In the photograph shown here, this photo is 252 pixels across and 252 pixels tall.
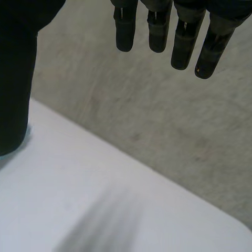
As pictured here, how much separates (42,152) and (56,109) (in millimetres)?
287

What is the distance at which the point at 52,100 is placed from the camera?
0.761m

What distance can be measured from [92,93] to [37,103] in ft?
0.742

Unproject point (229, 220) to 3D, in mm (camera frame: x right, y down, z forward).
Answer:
(307, 281, 624)

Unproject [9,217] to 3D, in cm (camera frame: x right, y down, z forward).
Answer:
(-19.3, 15.2, 33.2)

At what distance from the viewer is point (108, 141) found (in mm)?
726

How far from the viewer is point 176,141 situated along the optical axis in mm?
660

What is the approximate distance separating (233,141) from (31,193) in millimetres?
548

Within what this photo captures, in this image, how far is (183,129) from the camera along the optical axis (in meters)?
0.646

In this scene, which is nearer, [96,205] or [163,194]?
[96,205]

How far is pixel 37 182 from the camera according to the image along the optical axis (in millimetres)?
422

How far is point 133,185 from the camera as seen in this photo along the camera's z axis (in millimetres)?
577

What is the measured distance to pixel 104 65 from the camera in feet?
2.221

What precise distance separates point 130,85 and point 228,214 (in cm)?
50.7

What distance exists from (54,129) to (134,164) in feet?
0.916

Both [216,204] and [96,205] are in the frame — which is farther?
[216,204]

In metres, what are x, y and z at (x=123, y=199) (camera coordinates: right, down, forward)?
(-0.007, 0.178, 0.500)

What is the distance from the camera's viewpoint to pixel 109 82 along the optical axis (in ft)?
2.241

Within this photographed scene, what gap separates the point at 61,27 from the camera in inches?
27.24

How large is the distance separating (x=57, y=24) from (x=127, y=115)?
0.394m
